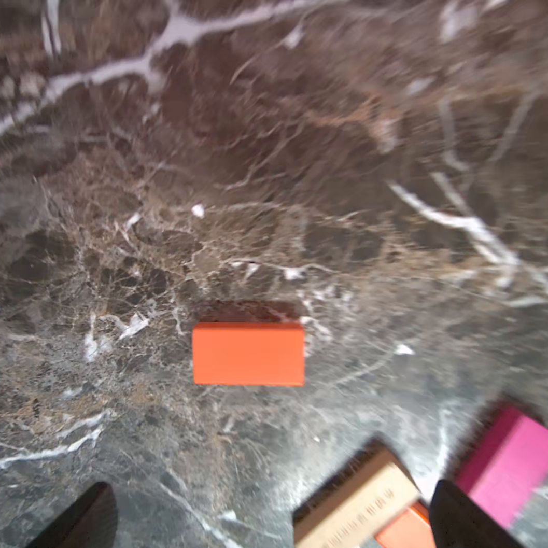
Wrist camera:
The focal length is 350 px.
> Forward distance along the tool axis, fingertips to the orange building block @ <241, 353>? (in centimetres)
Around 9.2 cm.
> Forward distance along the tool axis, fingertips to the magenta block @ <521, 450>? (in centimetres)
Around 7.1 cm.
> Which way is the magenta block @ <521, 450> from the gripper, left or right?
Right.
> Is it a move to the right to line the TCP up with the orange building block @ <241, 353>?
No.
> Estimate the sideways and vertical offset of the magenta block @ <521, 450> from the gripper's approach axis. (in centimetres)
Right: 13.6 cm and down: 6.3 cm.
